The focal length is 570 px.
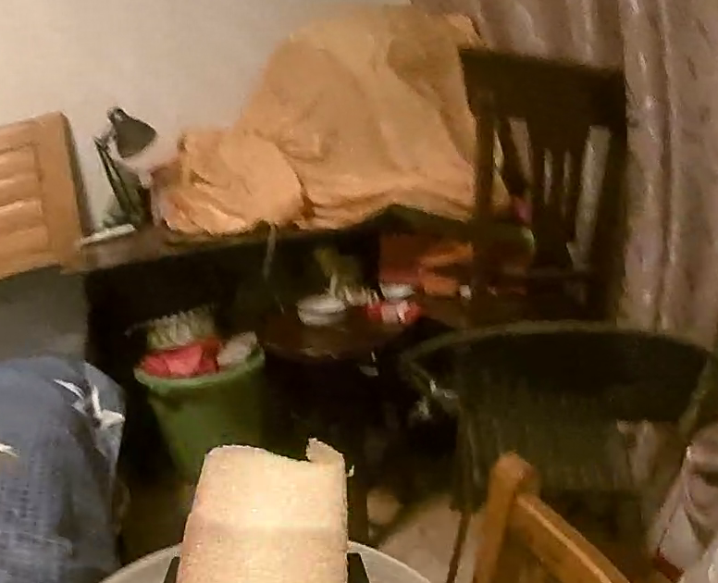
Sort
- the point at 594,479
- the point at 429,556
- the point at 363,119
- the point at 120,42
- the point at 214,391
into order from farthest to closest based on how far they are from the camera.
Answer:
the point at 120,42 > the point at 363,119 > the point at 214,391 > the point at 429,556 > the point at 594,479

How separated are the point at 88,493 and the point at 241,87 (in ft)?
5.637

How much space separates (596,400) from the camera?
2.285 feet

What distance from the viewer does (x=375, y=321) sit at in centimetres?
110.5

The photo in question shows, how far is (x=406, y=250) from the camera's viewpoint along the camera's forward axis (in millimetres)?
1375

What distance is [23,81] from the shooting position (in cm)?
164.1

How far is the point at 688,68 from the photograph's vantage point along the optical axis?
2.748ft

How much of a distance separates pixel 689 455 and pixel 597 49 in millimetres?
837

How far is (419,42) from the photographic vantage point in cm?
147.2

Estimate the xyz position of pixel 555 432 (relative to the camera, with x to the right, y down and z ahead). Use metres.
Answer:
(0.349, 0.228, 0.937)

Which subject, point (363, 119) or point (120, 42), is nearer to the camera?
point (363, 119)

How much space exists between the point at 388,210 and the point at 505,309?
34.1 centimetres

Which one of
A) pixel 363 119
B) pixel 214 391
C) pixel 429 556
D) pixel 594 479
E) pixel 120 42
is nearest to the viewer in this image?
pixel 594 479

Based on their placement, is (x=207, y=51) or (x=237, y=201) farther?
(x=207, y=51)

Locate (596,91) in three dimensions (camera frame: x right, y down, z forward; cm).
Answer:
(46.6, -40.9, 100.1)

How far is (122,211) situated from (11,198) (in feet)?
1.282

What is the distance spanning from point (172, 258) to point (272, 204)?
28.2cm

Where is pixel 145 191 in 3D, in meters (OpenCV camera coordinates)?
(-0.696, -0.362, 1.817)

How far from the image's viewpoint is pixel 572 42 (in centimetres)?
124.7

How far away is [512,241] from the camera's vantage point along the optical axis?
3.862 feet

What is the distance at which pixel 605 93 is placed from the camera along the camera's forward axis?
1.005m

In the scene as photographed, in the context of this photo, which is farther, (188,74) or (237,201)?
(188,74)
